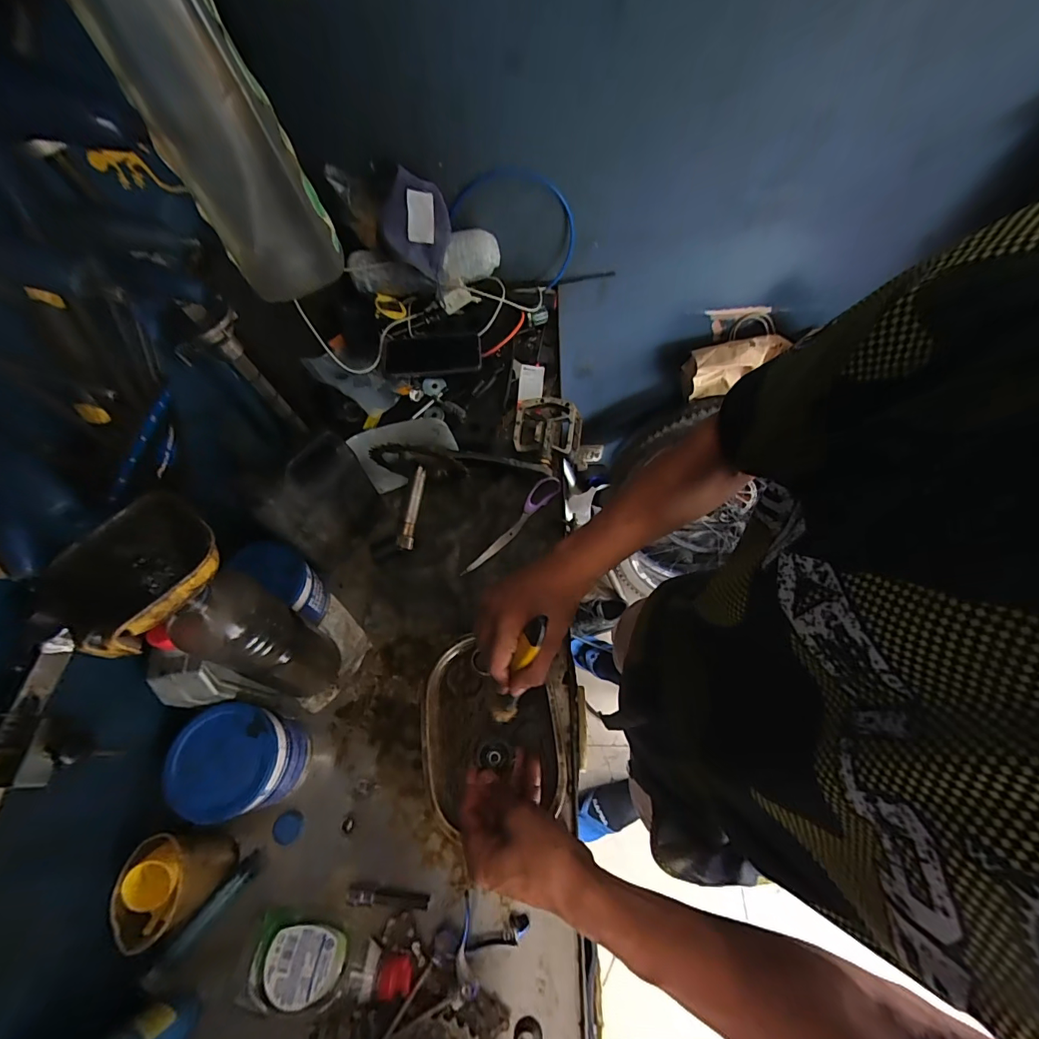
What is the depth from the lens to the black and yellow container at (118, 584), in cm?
31.8
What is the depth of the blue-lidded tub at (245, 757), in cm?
47.9
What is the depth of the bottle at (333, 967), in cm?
42.2
